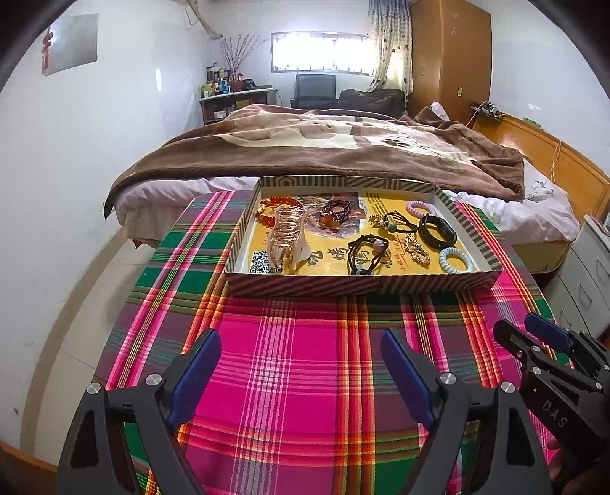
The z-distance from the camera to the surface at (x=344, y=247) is 28.6cm.
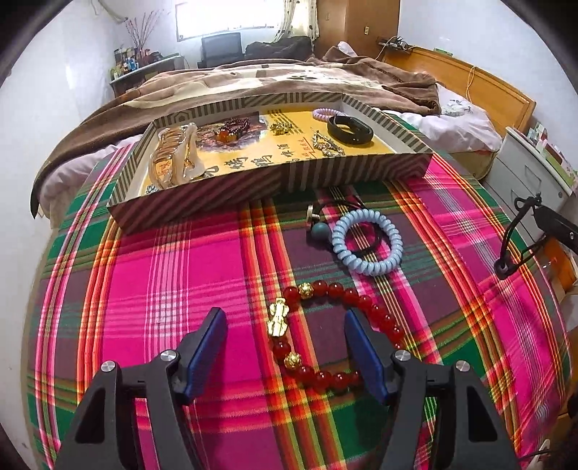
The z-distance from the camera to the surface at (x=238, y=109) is 29.7cm.
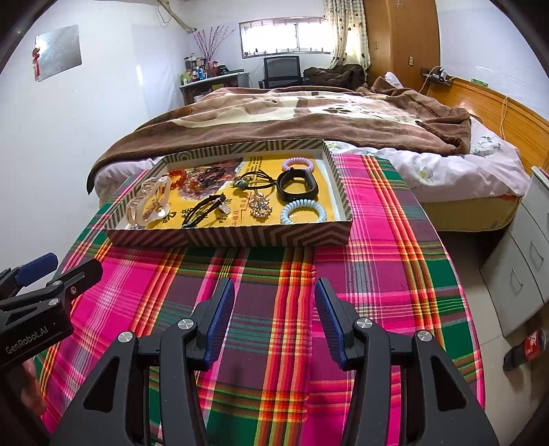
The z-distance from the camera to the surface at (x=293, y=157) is 37.2cm.
